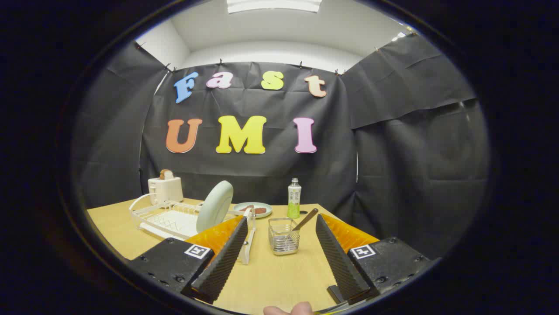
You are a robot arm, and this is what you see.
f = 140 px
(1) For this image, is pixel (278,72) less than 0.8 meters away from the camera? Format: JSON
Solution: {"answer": false}
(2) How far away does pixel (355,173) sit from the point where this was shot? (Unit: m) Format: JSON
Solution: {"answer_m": 1.023}
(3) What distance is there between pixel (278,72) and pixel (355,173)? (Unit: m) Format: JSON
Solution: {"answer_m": 1.234}
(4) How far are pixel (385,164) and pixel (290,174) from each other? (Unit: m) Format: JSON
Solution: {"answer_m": 0.671}
